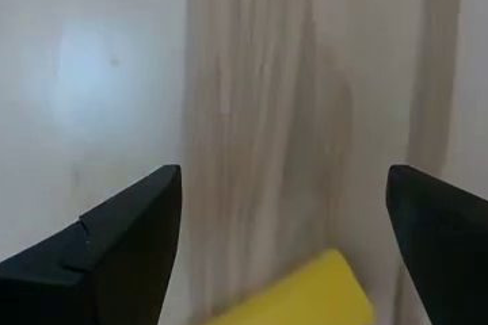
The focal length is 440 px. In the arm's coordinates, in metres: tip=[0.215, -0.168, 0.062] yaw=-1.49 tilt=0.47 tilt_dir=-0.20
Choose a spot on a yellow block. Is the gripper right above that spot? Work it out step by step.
Yellow block: at (275, 306)
Going straight down, the gripper lands at: (246, 175)
Gap right in the picture ≈ 0.009 m
Gap up in the picture ≈ -0.046 m
Picture right, in the arm's axes = (cos(yaw), sin(yaw)) = (cos(-1.49), sin(-1.49)) = (0.081, -0.997)
Picture up, in the arm's axes = (-sin(yaw), cos(yaw)) = (0.997, 0.081)
Move = gap right × picture right + gap up × picture up = 0.009 × (0.081, -0.997) + (-0.046) × (0.997, 0.081) = (-0.045, -0.013) m
New position = tip + move = (0.215, -0.168) + (-0.045, -0.013) = (0.170, -0.181) m
Distance to move = √((-0.045)² + (-0.013)²) = 0.047 m
Lined up (within 0.02 m)? 0.047 ≥ 0.02, so no
